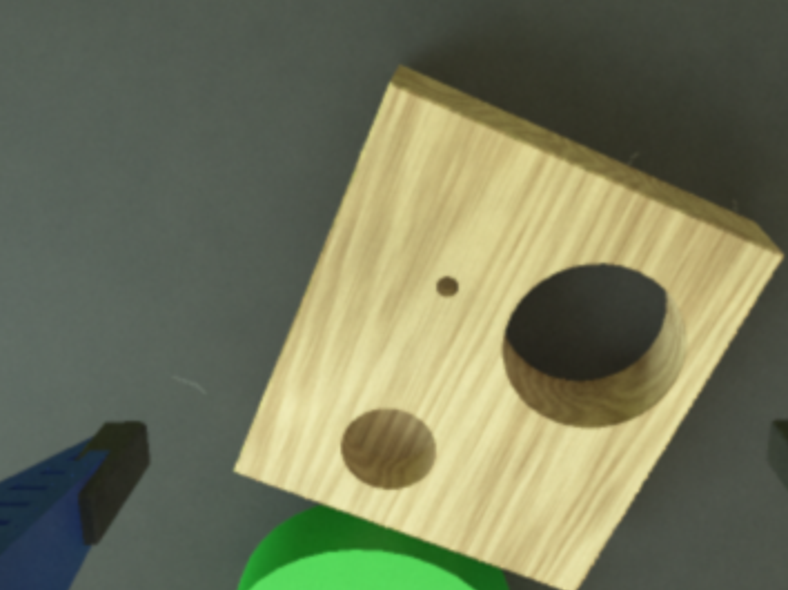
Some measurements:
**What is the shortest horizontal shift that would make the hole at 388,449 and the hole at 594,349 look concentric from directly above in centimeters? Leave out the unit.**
4.8

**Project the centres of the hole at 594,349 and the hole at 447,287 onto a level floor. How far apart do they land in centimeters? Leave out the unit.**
3.2

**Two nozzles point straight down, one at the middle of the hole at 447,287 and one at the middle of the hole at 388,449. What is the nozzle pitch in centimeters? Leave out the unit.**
3.9

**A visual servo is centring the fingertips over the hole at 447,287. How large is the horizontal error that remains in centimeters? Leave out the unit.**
2.0

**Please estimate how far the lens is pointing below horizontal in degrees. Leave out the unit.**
66

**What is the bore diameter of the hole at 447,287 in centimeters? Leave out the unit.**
0.4

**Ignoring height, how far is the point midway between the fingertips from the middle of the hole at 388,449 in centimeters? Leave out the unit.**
2.3

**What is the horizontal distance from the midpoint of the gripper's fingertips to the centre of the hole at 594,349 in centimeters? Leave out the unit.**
2.7

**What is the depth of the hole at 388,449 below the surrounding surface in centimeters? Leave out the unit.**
1.1

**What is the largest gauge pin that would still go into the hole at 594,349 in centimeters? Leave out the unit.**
3.6

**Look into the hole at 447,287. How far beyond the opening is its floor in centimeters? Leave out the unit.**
0.4

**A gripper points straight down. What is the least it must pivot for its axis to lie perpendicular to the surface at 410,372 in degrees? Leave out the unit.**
0

